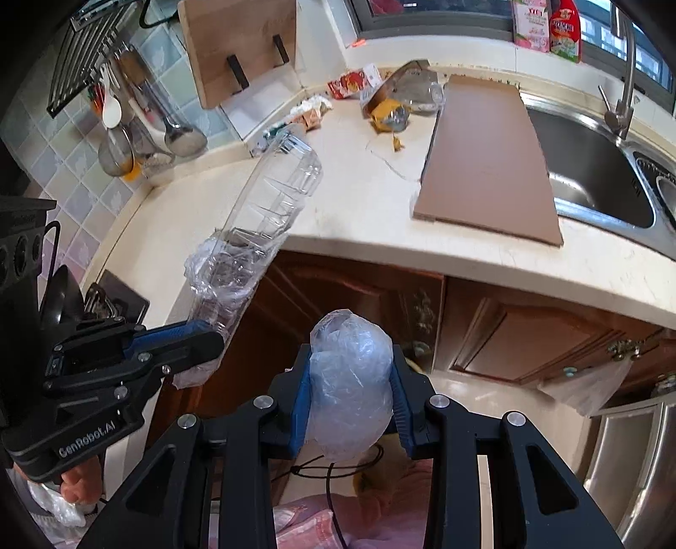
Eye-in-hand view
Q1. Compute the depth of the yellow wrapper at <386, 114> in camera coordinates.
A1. Estimated at 36.8 cm.

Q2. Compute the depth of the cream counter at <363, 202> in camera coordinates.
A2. Estimated at 31.7 cm.

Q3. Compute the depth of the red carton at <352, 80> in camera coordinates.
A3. Estimated at 45.7 cm.

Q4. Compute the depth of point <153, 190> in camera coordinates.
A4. Estimated at 67.5 cm.

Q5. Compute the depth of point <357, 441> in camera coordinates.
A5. Estimated at 11.3 cm.

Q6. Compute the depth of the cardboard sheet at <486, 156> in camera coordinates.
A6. Estimated at 27.5 cm.

